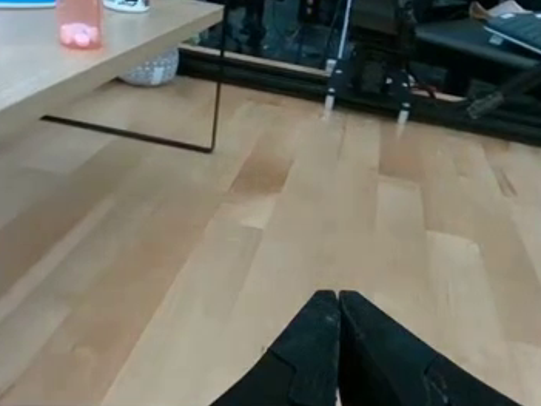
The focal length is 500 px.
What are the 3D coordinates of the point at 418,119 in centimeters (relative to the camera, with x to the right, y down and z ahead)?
(22.3, -12.5, 74.9)

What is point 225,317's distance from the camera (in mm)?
352

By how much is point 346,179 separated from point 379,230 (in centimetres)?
10.3

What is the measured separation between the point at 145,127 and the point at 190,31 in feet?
0.700

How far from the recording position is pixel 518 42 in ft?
2.586

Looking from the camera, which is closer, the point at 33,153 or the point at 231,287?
the point at 231,287

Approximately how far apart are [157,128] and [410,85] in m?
0.363

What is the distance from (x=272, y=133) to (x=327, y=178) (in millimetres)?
126

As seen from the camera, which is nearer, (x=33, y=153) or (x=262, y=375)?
(x=262, y=375)

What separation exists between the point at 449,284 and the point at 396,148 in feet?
0.922

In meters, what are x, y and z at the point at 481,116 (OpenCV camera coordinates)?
(0.312, -0.127, 0.728)

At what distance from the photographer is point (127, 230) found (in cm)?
42.1

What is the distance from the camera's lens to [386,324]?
84 mm

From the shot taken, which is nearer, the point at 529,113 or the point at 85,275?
the point at 85,275

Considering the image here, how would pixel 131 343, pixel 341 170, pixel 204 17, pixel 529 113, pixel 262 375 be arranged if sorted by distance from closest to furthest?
pixel 262 375 < pixel 131 343 < pixel 204 17 < pixel 341 170 < pixel 529 113

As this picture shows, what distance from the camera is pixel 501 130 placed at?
72.1 cm

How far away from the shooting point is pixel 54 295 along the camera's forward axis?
1.154ft

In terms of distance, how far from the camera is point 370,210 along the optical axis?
0.503m

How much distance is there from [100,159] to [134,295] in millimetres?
212

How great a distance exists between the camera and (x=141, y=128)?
23.54 inches

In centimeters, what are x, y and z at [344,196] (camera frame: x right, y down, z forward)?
(7.7, -0.6, 51.8)

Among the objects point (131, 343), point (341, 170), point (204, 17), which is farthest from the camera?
point (341, 170)

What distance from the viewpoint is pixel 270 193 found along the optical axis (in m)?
0.505
